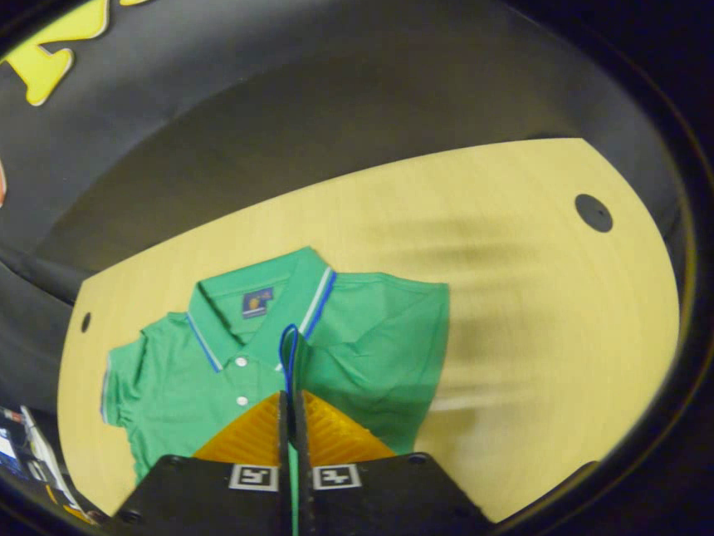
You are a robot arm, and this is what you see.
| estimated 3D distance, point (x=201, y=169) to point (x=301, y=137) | 12 centimetres. |
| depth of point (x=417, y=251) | 23 centimetres. |
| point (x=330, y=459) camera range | 7 centimetres. |
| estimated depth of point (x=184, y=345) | 23 centimetres. |
